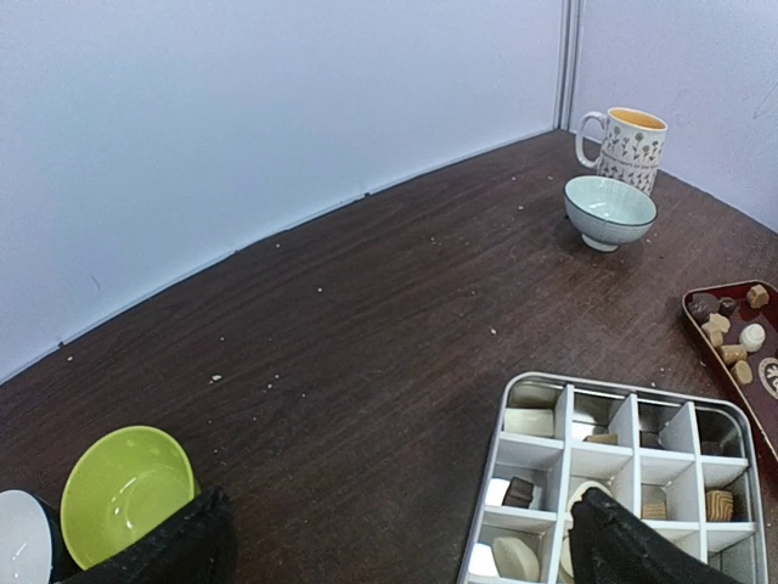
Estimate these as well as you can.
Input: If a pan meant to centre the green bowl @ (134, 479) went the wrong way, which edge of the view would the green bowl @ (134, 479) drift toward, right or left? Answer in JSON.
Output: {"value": "left"}
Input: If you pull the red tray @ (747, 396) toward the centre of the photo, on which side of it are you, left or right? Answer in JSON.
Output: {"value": "left"}
